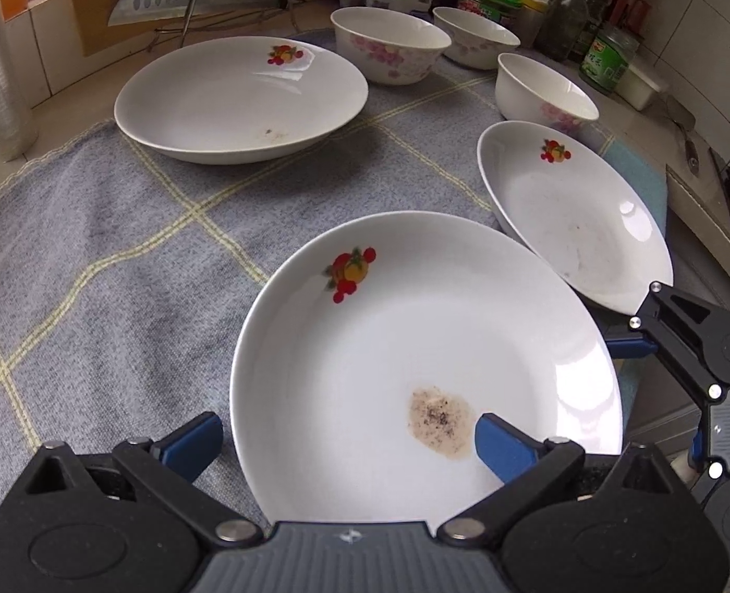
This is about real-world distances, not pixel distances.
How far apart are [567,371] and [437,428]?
0.259ft

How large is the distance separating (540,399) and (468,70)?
1.240 ft

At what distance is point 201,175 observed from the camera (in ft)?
0.726

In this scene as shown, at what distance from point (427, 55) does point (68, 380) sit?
0.337m

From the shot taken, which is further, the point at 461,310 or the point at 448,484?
the point at 461,310

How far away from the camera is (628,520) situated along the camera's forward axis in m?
0.050

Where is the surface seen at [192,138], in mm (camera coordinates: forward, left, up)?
(230, 115, 109)

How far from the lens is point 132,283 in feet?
0.548

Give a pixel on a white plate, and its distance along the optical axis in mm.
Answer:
[407,339], 183 mm

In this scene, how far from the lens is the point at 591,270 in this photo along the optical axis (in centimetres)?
24.2

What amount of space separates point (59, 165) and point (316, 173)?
18.9 cm

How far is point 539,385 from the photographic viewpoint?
0.184 m

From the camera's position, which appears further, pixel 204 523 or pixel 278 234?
pixel 278 234

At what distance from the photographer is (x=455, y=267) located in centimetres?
20.0

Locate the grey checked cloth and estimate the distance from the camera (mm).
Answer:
[94,235], 178 mm

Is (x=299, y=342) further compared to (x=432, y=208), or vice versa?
(x=432, y=208)

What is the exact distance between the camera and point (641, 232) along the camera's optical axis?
264 millimetres

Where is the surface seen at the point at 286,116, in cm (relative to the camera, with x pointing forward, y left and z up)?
(26.0, 5.6, 13.3)

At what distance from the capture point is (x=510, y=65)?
32.1 centimetres
